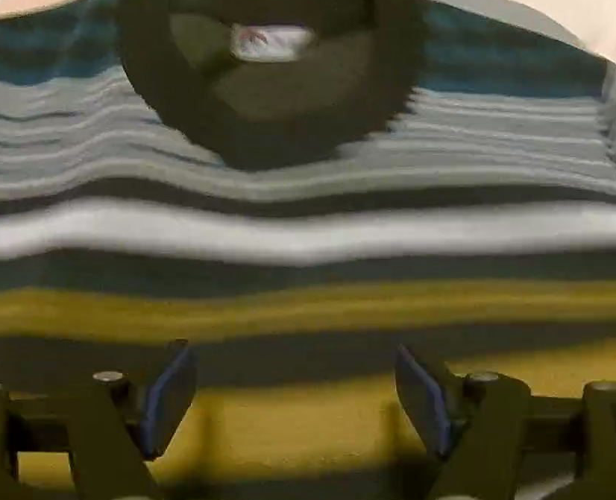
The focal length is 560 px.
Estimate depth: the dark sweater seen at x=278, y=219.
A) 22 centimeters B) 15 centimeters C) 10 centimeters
A
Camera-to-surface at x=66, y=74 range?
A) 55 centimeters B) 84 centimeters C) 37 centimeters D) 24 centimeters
D
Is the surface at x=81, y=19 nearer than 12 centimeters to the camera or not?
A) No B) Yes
A
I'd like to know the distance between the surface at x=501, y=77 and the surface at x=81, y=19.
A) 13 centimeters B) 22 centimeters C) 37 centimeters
B
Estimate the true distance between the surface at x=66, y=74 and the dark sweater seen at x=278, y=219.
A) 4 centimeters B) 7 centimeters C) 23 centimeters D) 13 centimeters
D
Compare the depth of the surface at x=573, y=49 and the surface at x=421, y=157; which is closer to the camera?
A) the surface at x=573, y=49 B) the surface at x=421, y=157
B
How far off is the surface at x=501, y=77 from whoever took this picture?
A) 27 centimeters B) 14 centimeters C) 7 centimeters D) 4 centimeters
A
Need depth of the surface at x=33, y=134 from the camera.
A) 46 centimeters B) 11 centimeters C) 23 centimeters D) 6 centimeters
C
